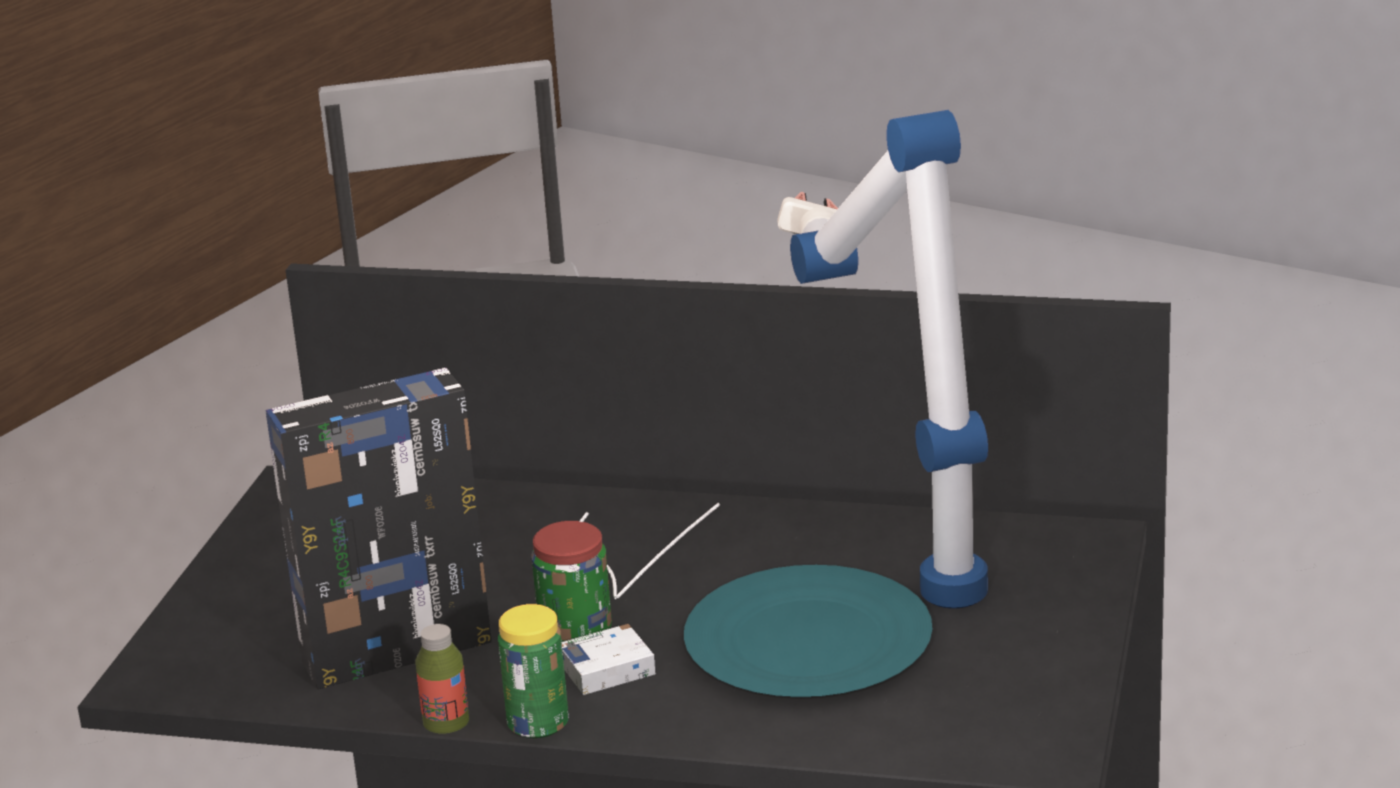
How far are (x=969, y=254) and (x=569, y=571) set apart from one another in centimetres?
335.1

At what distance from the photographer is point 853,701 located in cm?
270.8

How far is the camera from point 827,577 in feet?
9.537

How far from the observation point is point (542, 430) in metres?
3.322

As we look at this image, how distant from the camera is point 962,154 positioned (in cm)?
622.3

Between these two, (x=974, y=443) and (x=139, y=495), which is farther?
(x=139, y=495)

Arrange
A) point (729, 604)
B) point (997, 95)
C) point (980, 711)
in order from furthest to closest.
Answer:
point (997, 95), point (729, 604), point (980, 711)

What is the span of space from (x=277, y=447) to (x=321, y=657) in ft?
0.791

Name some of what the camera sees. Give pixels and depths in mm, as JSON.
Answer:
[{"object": "box", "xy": [379, 523], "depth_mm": 2736}, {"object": "bottle", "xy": [441, 681], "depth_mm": 2671}]

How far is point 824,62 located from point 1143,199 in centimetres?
86.0

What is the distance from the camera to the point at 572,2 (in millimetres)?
6703

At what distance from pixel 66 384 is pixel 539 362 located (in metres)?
2.584

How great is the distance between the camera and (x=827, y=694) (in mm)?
2694

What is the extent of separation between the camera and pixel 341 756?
4353 mm

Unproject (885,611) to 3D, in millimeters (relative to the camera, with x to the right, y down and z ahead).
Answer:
(199, 233, 2844)

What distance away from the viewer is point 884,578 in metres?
2.892

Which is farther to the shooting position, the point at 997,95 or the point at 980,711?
the point at 997,95

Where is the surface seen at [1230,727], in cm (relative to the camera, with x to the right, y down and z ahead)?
(85.7, 53.9, 428.1)
